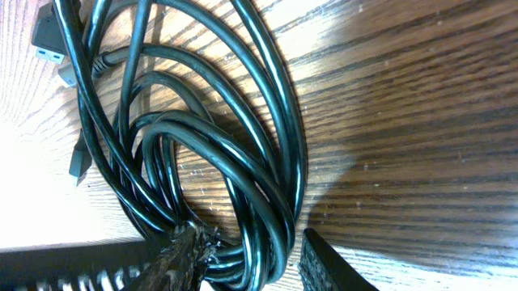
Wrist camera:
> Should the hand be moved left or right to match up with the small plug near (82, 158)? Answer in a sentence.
The lateral correction needed for the small plug near (82, 158) is to the left.
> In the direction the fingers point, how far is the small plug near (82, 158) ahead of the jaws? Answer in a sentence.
Ignoring sideways offset, the small plug near (82, 158) is ahead of the fingertips along the tool axis by 7.9 centimeters.
